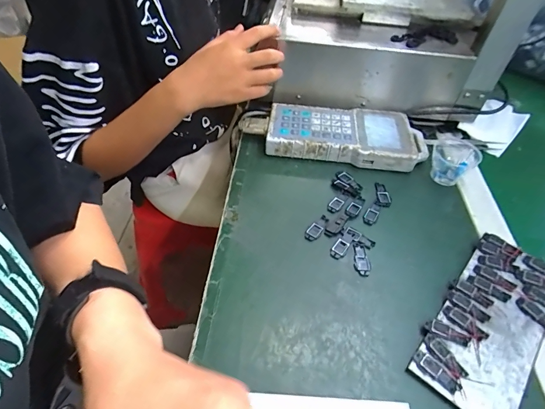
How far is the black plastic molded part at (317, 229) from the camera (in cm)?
39.5
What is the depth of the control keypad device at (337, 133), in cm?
50.0
